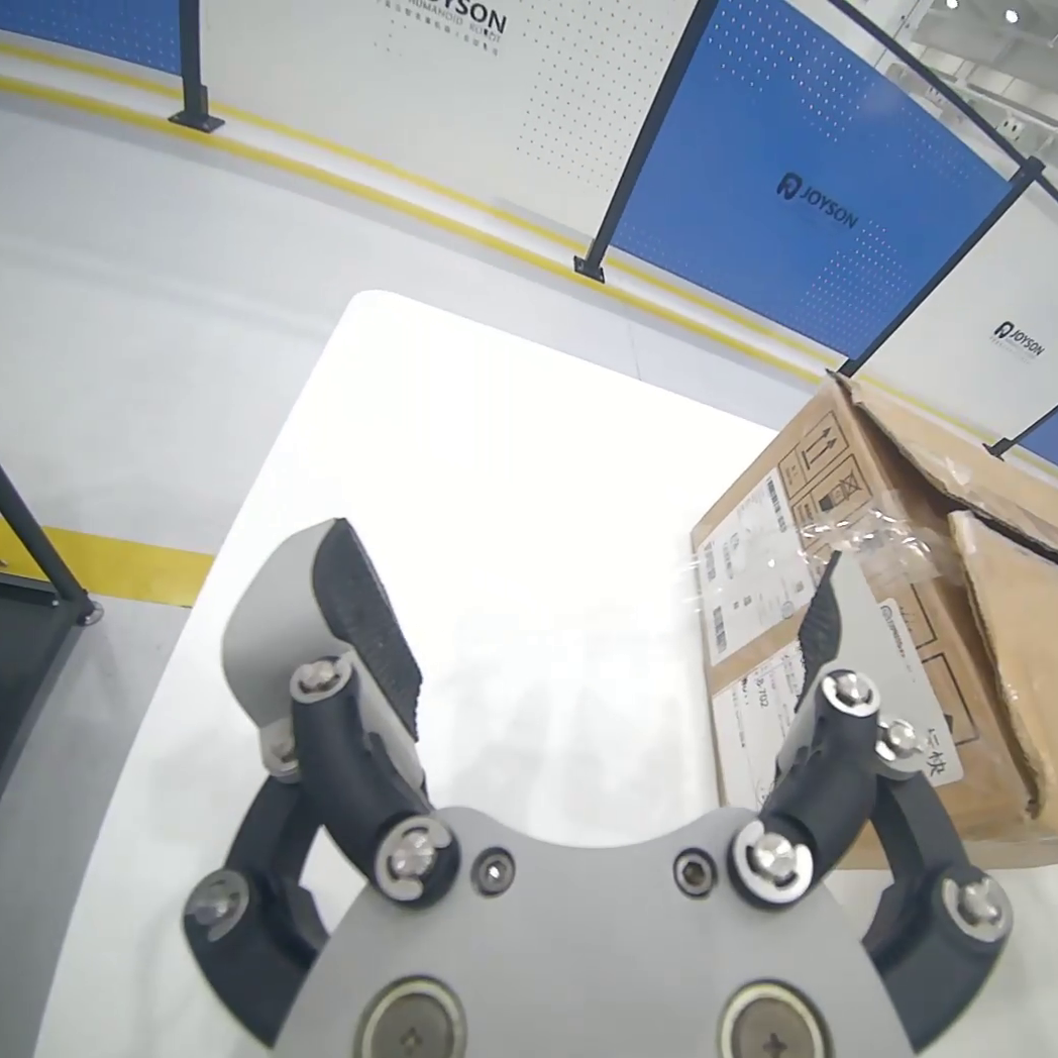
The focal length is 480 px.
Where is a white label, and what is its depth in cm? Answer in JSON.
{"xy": [944, 767], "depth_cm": 17.3}
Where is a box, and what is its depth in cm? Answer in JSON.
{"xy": [1030, 667], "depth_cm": 17.0}
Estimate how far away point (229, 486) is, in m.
0.891
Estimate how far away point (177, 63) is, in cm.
134.8
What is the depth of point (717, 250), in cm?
201.3
